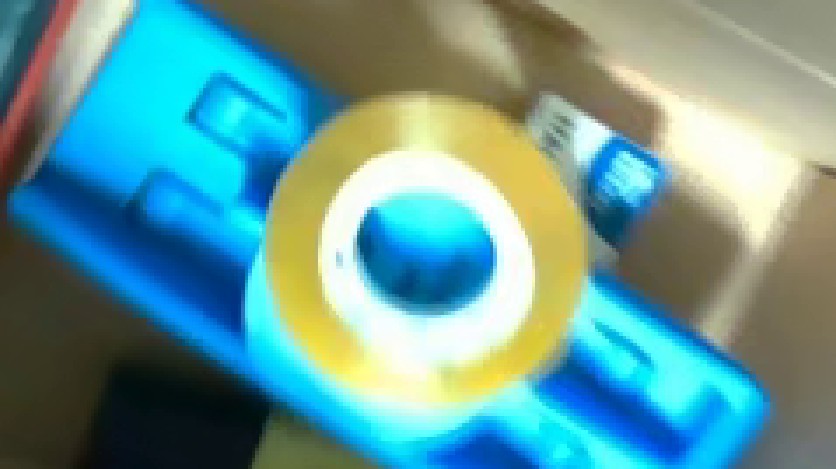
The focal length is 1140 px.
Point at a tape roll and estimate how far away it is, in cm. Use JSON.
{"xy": [424, 222], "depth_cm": 19.6}
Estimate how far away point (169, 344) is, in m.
0.238
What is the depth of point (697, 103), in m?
0.254
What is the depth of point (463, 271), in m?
0.196
